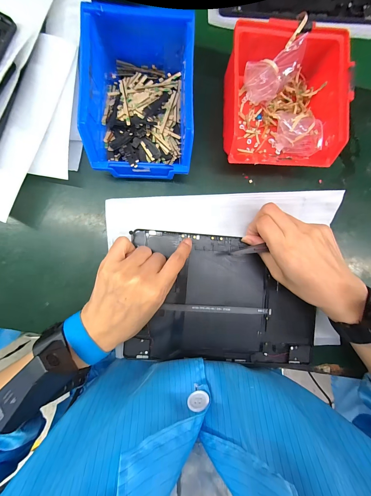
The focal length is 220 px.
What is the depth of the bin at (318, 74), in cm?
25.2
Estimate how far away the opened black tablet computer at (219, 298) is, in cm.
27.3
